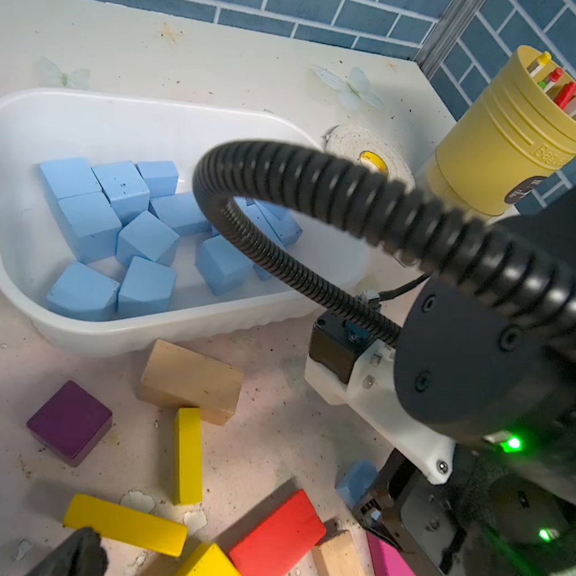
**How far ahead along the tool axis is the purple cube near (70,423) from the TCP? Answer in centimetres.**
8.8 centimetres

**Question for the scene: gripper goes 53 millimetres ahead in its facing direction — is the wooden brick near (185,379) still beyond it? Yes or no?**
yes

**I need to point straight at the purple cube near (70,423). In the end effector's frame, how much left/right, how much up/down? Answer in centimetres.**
11.0 centimetres to the left, 4.5 centimetres down

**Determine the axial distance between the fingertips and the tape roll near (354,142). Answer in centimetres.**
43.6 centimetres

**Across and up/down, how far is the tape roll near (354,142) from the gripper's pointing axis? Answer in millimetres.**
90 millimetres to the right, 63 millimetres up

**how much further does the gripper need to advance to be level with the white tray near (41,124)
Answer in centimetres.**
20.2 centimetres

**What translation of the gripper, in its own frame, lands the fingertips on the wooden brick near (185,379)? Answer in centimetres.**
5.9 centimetres to the left, 4.5 centimetres down, 12.3 centimetres forward

